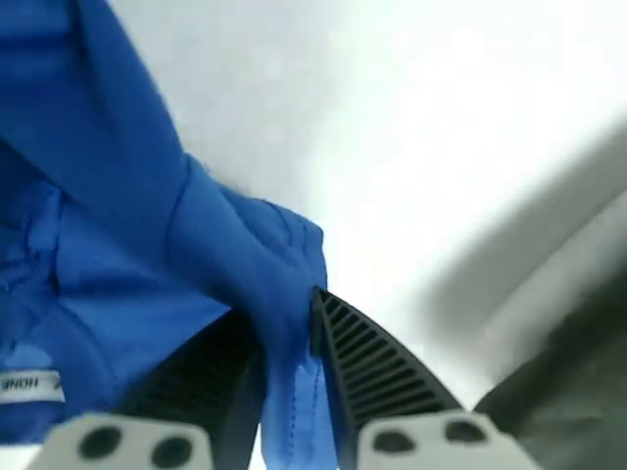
the depth at the point at column 605, row 49, in cm?

14.6

the depth at the point at column 439, row 412, in cm?

8.3

the depth at the point at column 248, row 117, in cm?

14.3

the depth at the point at column 425, row 204, in cm?

15.7

the depth at the point at column 231, row 33, in cm?

13.5

the depth at the point at column 344, row 306, in cm?

12.3

For this image, is the point at column 192, row 46 less than 7 centimetres away from the camera? True or false?

False.

